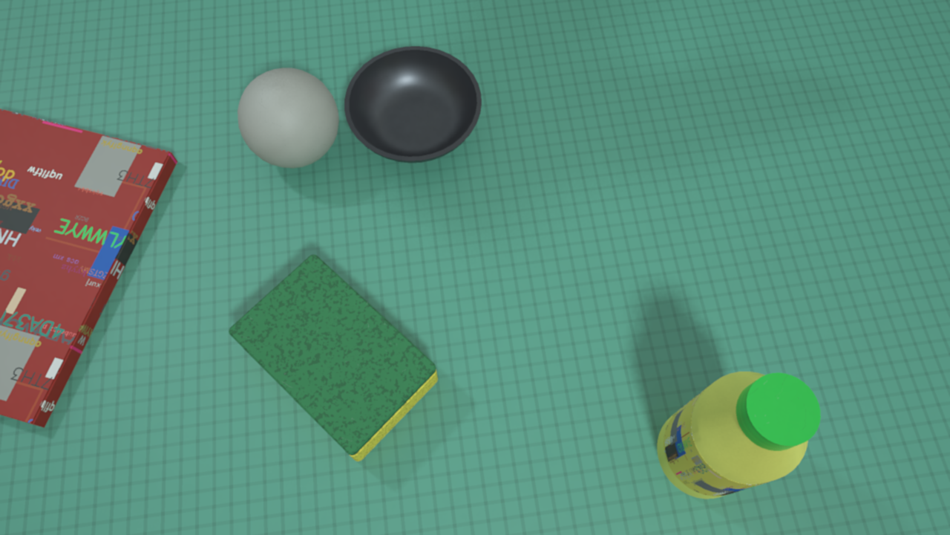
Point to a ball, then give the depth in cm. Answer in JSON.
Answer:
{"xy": [288, 117], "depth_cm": 42.2}

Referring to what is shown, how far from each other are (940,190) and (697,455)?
270 mm

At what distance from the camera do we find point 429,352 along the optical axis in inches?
16.74

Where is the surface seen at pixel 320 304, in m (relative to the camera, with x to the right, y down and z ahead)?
(-0.086, 0.020, 0.406)

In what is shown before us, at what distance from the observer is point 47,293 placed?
0.426 meters

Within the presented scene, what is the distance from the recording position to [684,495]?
395 mm

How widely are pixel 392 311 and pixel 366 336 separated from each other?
0.127 feet

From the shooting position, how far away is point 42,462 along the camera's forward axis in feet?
1.313

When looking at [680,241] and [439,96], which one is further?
[439,96]

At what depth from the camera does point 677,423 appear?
36.9cm

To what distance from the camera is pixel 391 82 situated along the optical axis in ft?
1.599

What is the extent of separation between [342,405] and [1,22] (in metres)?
0.385

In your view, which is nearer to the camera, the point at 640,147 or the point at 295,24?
the point at 640,147

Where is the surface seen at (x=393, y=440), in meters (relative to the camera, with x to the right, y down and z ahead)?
(-0.045, 0.096, 0.406)

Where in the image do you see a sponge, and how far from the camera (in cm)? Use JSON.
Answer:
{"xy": [335, 356], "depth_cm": 39.5}

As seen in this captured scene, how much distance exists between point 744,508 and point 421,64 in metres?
0.333

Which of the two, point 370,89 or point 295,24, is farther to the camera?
point 295,24

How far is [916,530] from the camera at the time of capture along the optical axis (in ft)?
1.275

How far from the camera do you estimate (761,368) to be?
42.2 cm
